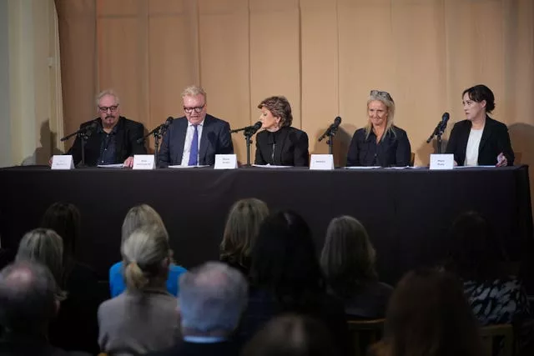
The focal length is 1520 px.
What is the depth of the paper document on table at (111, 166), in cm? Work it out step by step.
Edge pixels: (97, 167), (123, 165)
Physical size ≈ 16.7 cm
Apparent size = √((123 − 97)² + (167 − 165)²) = 26 px
Distance from the camera = focal length × physical size ÷ apparent size = 1520 × 16.7 ÷ 26 = 976.3 cm
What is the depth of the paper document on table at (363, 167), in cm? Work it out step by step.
Edge pixels: (344, 167), (382, 167)
Physical size ≈ 22.4 cm
Apparent size = 382 − 344 = 38 px
Distance from the camera = focal length × physical size ÷ apparent size = 1520 × 22.4 ÷ 38 = 896.0 cm
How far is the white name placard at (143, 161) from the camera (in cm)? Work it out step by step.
Edge pixels: (133, 161), (155, 162)
Physical size ≈ 13.5 cm
Apparent size = √((155 − 133)² + (162 − 161)²) = 22 px
Distance from the camera = focal length × physical size ÷ apparent size = 1520 × 13.5 ÷ 22 = 932.7 cm
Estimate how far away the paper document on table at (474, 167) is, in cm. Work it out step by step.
Edge pixels: (453, 167), (495, 167)
Physical size ≈ 24.0 cm
Apparent size = 495 − 453 = 42 px
Distance from the camera = focal length × physical size ÷ apparent size = 1520 × 24.0 ÷ 42 = 868.6 cm
